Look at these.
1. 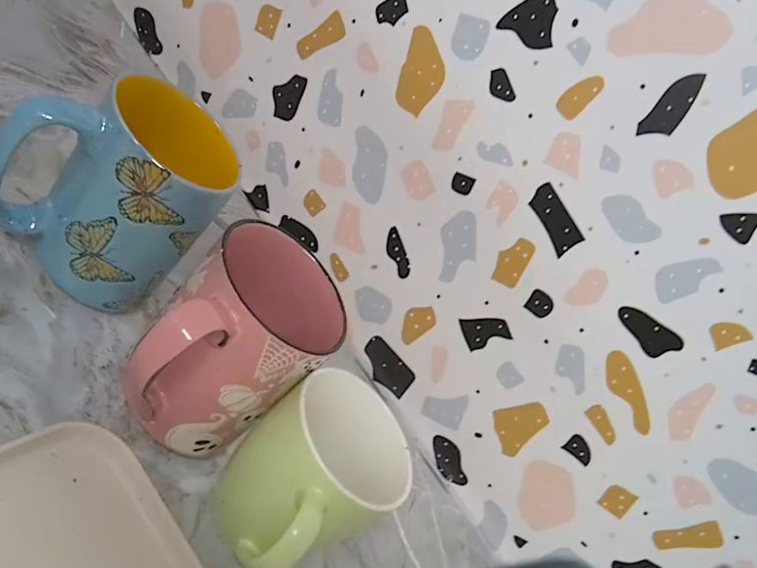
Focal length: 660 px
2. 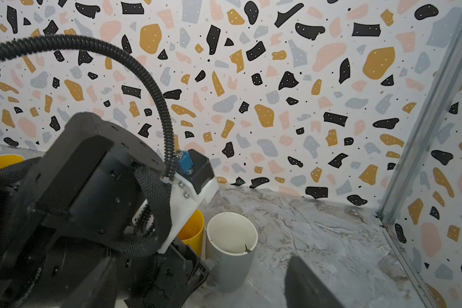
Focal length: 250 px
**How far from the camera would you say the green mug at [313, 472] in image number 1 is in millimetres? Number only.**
328

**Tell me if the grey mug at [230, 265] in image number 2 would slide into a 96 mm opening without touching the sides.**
Yes

